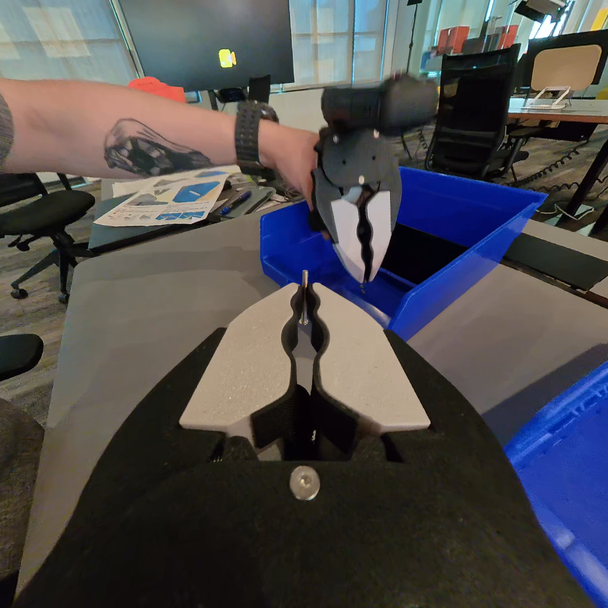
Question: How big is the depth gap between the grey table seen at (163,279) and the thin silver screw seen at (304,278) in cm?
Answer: 27.9

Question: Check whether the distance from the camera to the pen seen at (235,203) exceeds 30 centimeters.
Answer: Yes

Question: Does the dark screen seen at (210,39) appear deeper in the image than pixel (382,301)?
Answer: Yes

